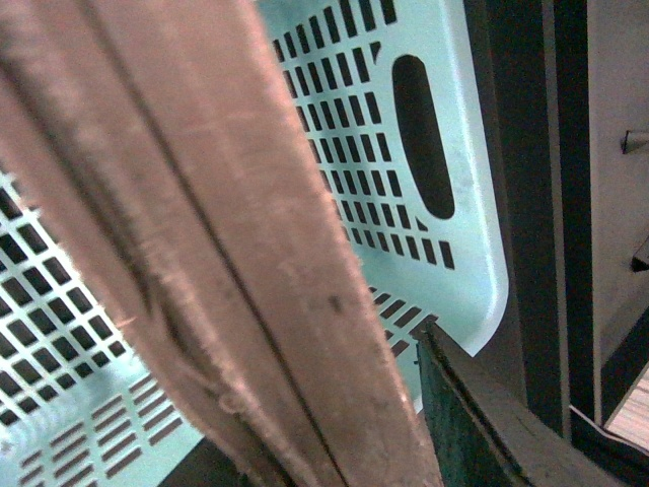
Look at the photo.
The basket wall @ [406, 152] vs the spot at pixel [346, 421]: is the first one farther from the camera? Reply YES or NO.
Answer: YES.
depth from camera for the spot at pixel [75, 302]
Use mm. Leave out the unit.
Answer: 299
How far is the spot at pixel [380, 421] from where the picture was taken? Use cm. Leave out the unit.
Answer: 6.9
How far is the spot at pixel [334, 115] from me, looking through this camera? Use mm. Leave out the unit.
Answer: 284
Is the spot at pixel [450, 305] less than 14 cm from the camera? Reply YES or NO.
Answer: NO.
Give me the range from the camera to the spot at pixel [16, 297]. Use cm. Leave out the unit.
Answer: 27.7
